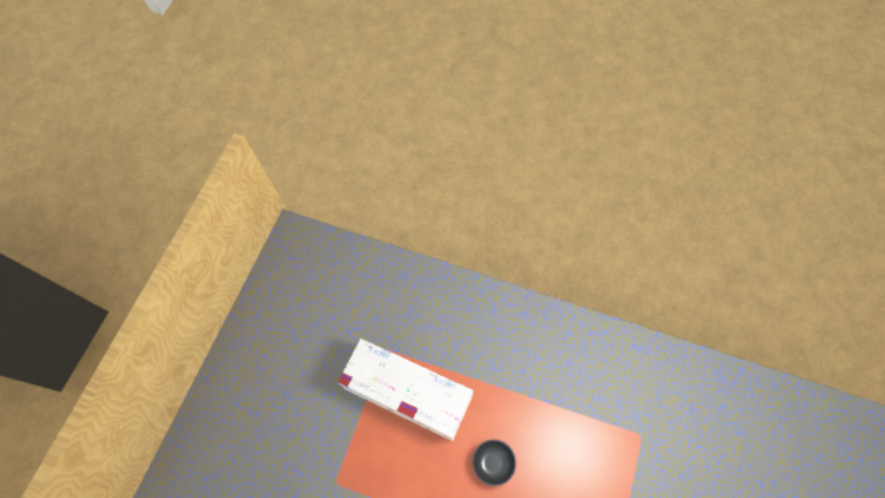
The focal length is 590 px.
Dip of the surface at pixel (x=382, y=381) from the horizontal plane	0 degrees
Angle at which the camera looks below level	67 degrees
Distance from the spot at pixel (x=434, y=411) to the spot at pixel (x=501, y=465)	167 mm
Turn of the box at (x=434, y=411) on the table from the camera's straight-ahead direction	61 degrees
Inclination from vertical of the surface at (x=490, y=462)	89 degrees
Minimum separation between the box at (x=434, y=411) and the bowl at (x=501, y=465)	46 mm
